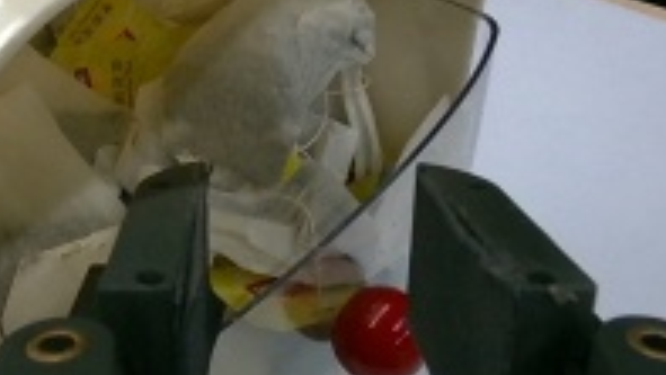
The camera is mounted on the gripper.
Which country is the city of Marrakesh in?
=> Morocco
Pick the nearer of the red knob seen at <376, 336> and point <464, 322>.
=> point <464, 322>
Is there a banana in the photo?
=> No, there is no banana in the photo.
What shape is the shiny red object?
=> Round, like a ball
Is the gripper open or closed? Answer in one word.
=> Open
